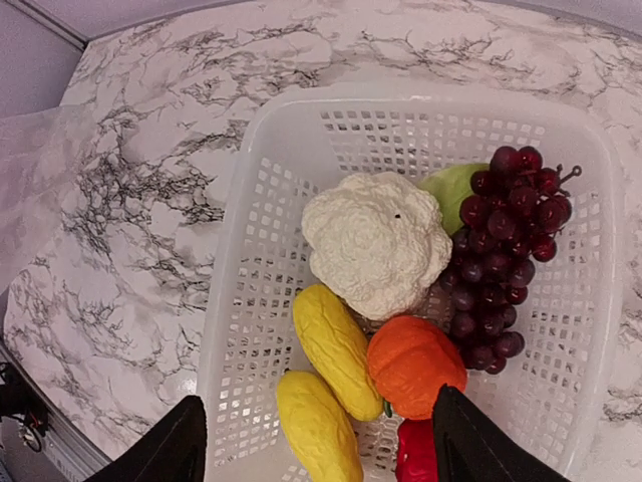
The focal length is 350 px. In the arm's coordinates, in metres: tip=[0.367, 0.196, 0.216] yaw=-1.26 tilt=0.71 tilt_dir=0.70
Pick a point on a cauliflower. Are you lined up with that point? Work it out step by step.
Cauliflower: at (375, 235)
Where the gripper would land if it went straight down: (378, 352)
Offset right in the image ≈ 0.002 m
Offset up in the image ≈ 0.078 m
Image right, in the arm's axes = (cos(yaw), sin(yaw)) = (cos(-1.26), sin(-1.26)) = (0.306, -0.952)
Image up, in the arm's axes = (-sin(yaw), cos(yaw)) = (0.952, 0.306)
Move = offset right × image right + offset up × image up = 0.002 × (0.306, -0.952) + 0.078 × (0.952, 0.306) = (0.075, 0.022) m
New position = tip + move = (0.367, 0.196) + (0.075, 0.022) = (0.442, 0.218) m
Distance to move = √(0.075² + 0.022²) = 0.078 m
Lined up (within 0.02 m)? 0.078 ≥ 0.02, so no
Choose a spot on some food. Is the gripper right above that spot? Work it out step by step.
Food: at (333, 340)
Where the gripper would land if it went straight down: (378, 352)
Offset right in the image ≈ -0.037 m
Offset up in the image ≈ 0.007 m
Image right, in the arm's axes = (cos(yaw), sin(yaw)) = (cos(-1.26), sin(-1.26)) = (0.306, -0.952)
Image up, in the arm's axes = (-sin(yaw), cos(yaw)) = (0.952, 0.306)
Move = offset right × image right + offset up × image up = -0.037 × (0.306, -0.952) + 0.007 × (0.952, 0.306) = (-0.005, 0.037) m
New position = tip + move = (0.367, 0.196) + (-0.005, 0.037) = (0.362, 0.233) m
Distance to move = √((-0.005)² + 0.037²) = 0.037 m
Lined up (within 0.02 m)? 0.037 ≥ 0.02, so no
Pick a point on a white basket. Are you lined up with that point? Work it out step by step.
White basket: at (315, 136)
Where the gripper would land if it went straight down: (378, 352)
Offset right in the image ≈ -0.042 m
Offset up in the image ≈ 0.164 m
Image right, in the arm's axes = (cos(yaw), sin(yaw)) = (cos(-1.26), sin(-1.26)) = (0.306, -0.952)
Image up, in the arm's axes = (-sin(yaw), cos(yaw)) = (0.952, 0.306)
Move = offset right × image right + offset up × image up = -0.042 × (0.306, -0.952) + 0.164 × (0.952, 0.306) = (0.143, 0.090) m
New position = tip + move = (0.367, 0.196) + (0.143, 0.090) = (0.510, 0.286) m
Distance to move = √(0.143² + 0.090²) = 0.169 m
Lined up (within 0.02 m)? 0.169 ≥ 0.02, so no
